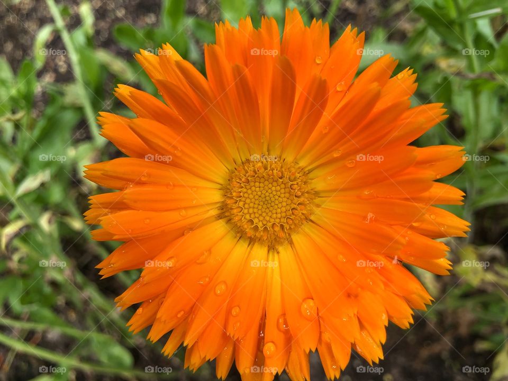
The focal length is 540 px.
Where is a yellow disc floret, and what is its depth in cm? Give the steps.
Location: (268, 200)
Edge pixels: (225, 201), (313, 198)
Size in the image = √((313 − 225)² + (201 − 198)²) = 88 px
Real size ≈ 1.5 cm
Depth = focal length × real size / size in the image = 540 × 1.5 / 88 = 9.2 cm
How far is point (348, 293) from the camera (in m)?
0.08
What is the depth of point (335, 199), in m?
0.09
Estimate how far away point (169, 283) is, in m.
0.08
